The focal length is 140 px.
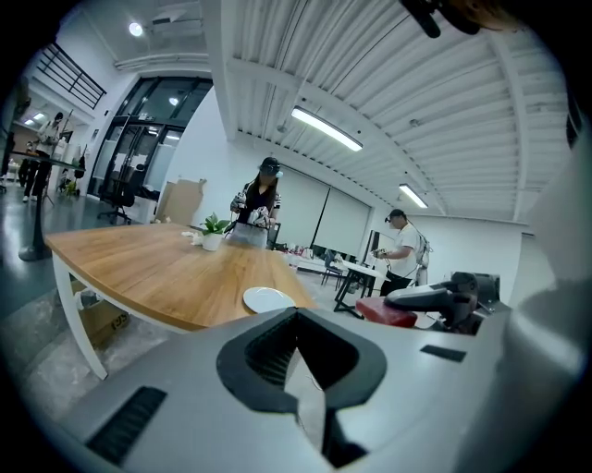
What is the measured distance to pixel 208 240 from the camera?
0.630 metres

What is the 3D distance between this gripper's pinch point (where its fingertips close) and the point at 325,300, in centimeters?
245.7

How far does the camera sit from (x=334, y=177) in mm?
3704

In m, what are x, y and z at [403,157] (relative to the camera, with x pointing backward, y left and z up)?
(-1.902, -1.905, 1.437)

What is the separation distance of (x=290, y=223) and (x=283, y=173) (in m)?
1.351

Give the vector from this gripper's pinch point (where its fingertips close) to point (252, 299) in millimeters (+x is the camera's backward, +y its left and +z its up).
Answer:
(-240, 123, -112)

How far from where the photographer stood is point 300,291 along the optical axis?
0.528 m

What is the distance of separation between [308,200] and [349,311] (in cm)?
290.8

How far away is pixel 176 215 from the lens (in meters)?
2.551

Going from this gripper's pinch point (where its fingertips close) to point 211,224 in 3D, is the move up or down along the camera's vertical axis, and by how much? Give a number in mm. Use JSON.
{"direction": "up", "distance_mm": 118}

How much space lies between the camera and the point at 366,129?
1637 millimetres

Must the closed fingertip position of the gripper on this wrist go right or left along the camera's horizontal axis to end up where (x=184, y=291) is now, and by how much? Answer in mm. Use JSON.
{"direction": "left", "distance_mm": 285}

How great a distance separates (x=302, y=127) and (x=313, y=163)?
1232 mm

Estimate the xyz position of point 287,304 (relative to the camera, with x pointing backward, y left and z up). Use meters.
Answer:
(-0.385, 0.025, -0.193)

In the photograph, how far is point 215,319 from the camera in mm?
242

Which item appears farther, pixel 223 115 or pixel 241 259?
pixel 223 115

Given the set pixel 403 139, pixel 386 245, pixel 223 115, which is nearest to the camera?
pixel 403 139

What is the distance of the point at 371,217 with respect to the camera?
4.293m

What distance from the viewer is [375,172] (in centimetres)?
292.3

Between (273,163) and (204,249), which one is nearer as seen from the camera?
(204,249)

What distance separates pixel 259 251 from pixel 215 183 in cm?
282.6

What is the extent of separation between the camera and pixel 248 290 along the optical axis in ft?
1.276

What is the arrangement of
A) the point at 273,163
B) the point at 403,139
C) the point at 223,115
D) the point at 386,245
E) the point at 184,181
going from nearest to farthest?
1. the point at 273,163
2. the point at 403,139
3. the point at 223,115
4. the point at 184,181
5. the point at 386,245

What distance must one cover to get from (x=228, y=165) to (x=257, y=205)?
256.7cm

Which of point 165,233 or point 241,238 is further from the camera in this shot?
point 241,238

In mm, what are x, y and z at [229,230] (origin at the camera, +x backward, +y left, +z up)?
(-1193, 595, 73)

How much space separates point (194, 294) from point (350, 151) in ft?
10.870
